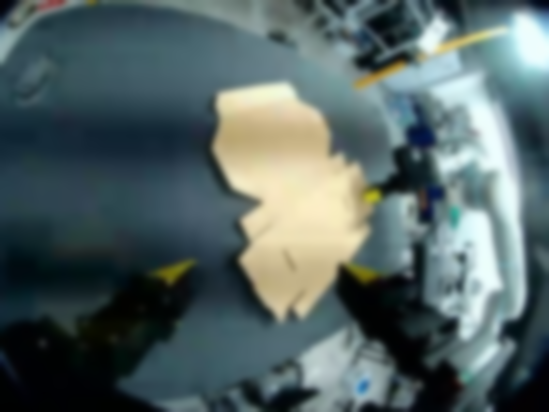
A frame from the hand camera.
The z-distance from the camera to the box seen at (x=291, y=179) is 0.334m.
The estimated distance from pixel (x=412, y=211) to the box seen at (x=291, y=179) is 2.332m.
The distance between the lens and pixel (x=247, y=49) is 0.306m.
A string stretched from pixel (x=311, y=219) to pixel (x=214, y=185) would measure 0.180m.
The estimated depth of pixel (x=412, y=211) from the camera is 2.006m.
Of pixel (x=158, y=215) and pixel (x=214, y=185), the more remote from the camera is pixel (x=214, y=185).
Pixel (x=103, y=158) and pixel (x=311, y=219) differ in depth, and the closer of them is pixel (x=103, y=158).
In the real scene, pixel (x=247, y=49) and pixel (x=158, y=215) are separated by 0.344m, point to point.
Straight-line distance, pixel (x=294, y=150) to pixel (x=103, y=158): 0.297m.
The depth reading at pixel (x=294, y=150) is 0.344m.
